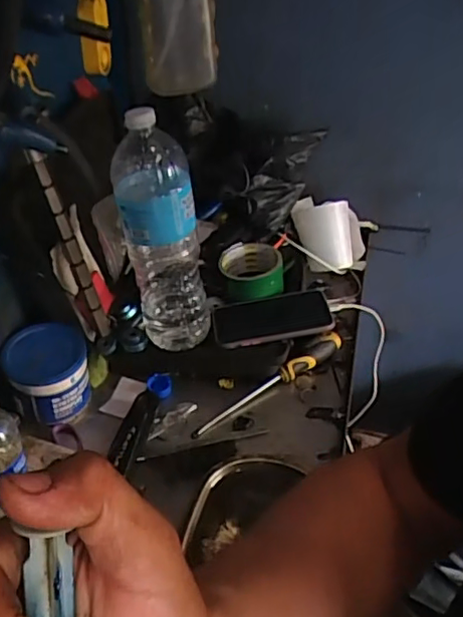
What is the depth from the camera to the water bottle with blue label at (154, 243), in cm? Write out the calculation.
Opposite edges: (138, 106), (178, 351)
True size parallel to the image plane ≈ 29.9 cm
Size in the image = √((178 − 138)² + (351 − 106)²) = 248 px
Focal length ≈ 590 px
Distance from the camera = focal length × true size ÷ size in the image = 590 × 29.9 ÷ 248 = 71.1 cm
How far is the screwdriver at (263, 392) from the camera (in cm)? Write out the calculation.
Opposite edges: (198, 438), (336, 332)
True size parallel to the image plane ≈ 22.5 cm
Size in the image = √((336 − 198)² + (438 − 332)²) = 174 px
Distance from the camera = focal length × true size ÷ size in the image = 590 × 22.5 ÷ 174 = 76.3 cm
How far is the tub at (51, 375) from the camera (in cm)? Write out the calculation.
Opposite edges: (48, 322), (48, 427)
True size parallel to the image plane ≈ 13.3 cm
Size in the image = 427 − 322 = 105 px
Distance from the camera = focal length × true size ÷ size in the image = 590 × 13.3 ÷ 105 = 74.7 cm
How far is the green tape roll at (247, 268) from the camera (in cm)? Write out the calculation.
Opposite edges: (218, 268), (284, 268)
True size parallel to the image plane ≈ 9.3 cm
Size in the image = 284 − 218 = 66 px
Distance from the camera = focal length × true size ÷ size in the image = 590 × 9.3 ÷ 66 = 83.1 cm
